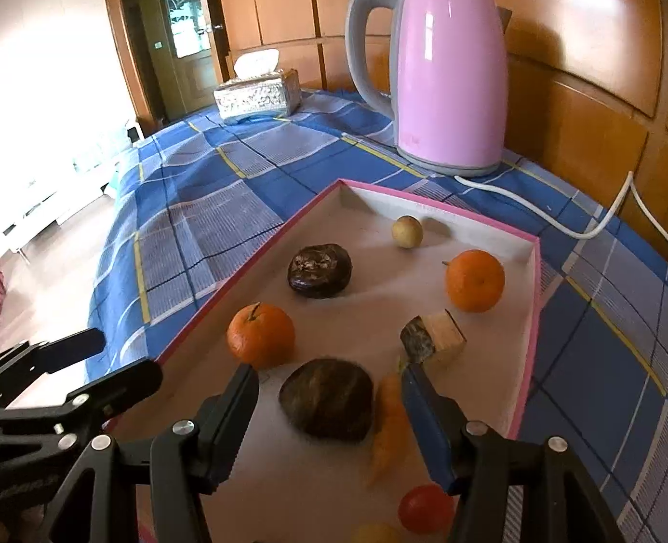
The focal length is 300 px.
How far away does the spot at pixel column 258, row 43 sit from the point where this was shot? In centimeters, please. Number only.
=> 85.2
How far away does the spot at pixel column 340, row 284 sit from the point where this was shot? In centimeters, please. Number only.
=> 19.9
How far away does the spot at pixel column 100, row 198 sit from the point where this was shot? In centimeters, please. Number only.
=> 182.6
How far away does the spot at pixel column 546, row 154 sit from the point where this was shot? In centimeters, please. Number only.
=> 34.5
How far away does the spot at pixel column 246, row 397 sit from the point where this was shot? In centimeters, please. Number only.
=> 9.4
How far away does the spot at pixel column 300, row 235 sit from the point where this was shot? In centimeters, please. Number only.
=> 24.2
